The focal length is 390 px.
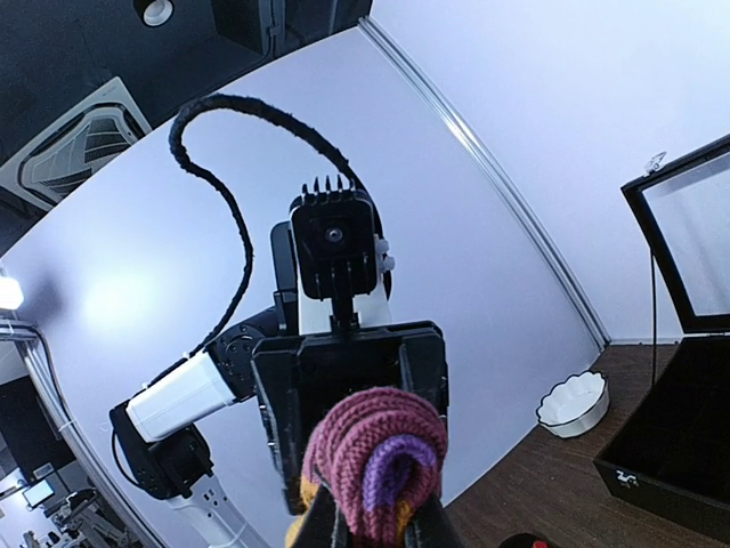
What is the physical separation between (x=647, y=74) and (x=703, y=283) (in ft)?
0.966

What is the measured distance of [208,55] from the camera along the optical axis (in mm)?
1869

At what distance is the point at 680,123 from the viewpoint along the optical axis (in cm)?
37.4

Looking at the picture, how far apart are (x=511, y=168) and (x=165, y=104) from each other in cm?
196.7

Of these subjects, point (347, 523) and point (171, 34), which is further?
point (171, 34)

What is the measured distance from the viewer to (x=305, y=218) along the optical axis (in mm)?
166

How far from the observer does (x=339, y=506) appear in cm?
6.4

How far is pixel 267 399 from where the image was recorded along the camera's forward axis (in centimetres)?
15.3

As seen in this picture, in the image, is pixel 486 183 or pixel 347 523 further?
pixel 486 183

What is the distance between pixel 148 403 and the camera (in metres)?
0.343

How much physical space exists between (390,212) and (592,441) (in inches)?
21.64

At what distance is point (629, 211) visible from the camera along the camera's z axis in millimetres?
545

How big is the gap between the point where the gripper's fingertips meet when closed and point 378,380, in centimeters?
9.5

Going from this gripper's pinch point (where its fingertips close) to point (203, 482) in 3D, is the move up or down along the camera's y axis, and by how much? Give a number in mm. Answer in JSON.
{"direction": "down", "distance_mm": 200}

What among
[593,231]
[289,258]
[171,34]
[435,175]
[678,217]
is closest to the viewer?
[289,258]

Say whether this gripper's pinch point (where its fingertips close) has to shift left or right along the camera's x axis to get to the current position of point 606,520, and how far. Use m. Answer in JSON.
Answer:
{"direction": "right", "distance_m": 0.293}

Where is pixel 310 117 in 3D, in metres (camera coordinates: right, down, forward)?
(-0.122, -0.313, 0.738)

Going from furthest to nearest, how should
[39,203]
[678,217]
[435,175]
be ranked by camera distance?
[39,203] → [435,175] → [678,217]

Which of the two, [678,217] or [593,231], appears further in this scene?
[593,231]

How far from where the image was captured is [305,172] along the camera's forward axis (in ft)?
2.345

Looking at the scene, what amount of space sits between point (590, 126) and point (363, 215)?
53.7cm

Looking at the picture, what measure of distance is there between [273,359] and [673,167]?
47.5 cm

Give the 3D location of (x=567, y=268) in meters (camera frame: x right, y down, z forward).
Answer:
(0.428, -0.005, 0.770)

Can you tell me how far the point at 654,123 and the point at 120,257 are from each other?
923 millimetres

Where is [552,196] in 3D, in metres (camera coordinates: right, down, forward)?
(0.358, -0.146, 0.697)

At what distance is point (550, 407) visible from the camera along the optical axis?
2.091 ft

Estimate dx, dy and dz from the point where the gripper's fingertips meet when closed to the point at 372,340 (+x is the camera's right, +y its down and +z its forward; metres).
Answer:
(-0.001, -0.021, 0.092)
